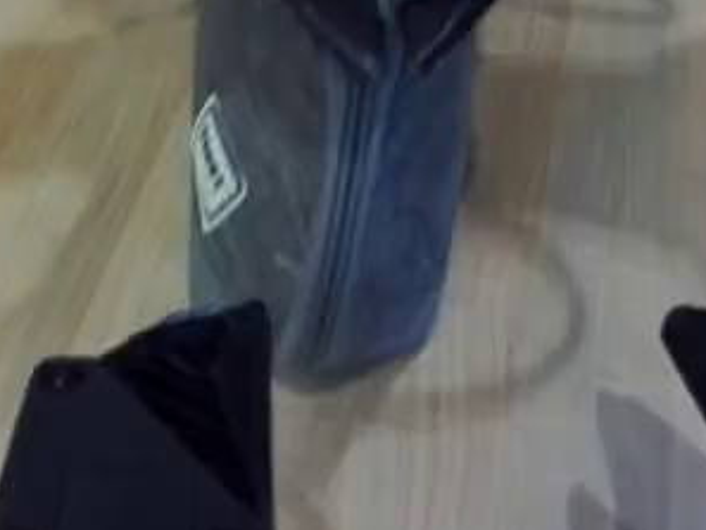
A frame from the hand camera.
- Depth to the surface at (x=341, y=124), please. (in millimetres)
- approx. 206 millimetres
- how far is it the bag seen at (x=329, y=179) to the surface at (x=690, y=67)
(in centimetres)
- approx. 19.1 centimetres
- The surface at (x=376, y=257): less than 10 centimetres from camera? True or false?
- false
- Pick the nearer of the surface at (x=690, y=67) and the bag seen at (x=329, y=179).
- the bag seen at (x=329, y=179)
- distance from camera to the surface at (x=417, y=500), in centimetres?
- approx. 24.7 centimetres
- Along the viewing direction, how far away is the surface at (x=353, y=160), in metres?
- approx. 0.209 metres
